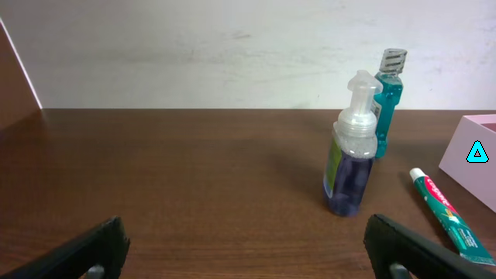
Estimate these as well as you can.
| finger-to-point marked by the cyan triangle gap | 16.0 inches |
